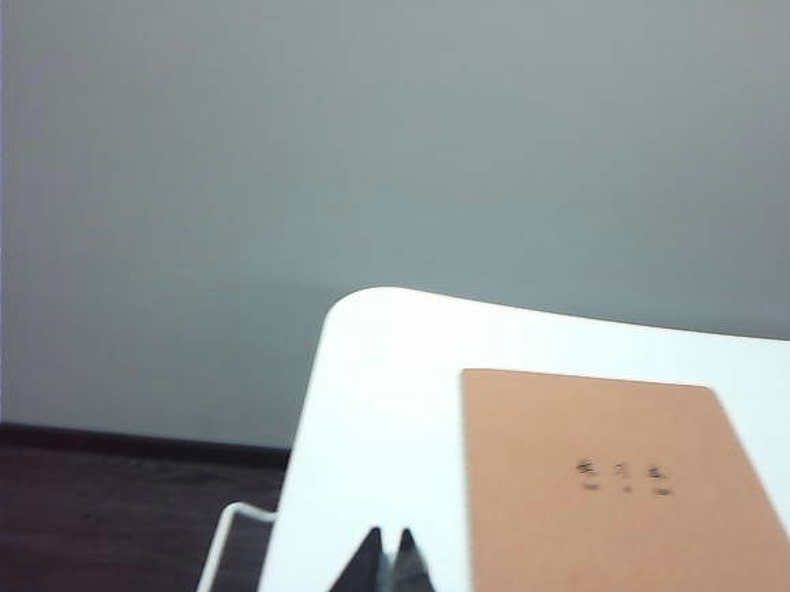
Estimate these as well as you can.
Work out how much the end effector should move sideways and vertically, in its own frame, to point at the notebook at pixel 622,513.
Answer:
10.4 cm right; 18.9 cm down.
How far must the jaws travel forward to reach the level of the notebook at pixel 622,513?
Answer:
18.1 cm.
